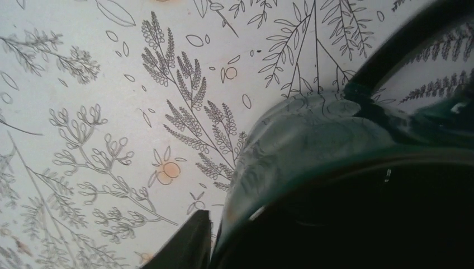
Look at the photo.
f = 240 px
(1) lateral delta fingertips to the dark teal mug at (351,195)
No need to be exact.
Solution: 6 centimeters to the right.
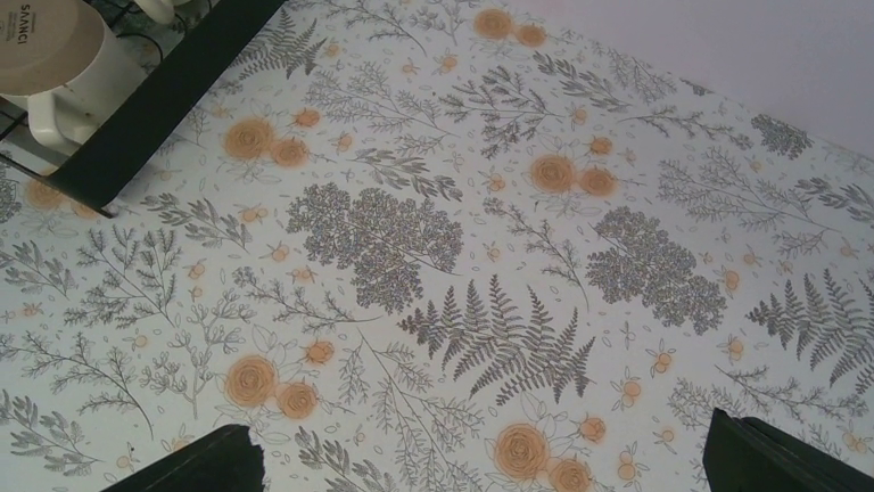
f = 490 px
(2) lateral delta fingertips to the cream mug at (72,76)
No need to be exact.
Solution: 31 centimeters to the left.
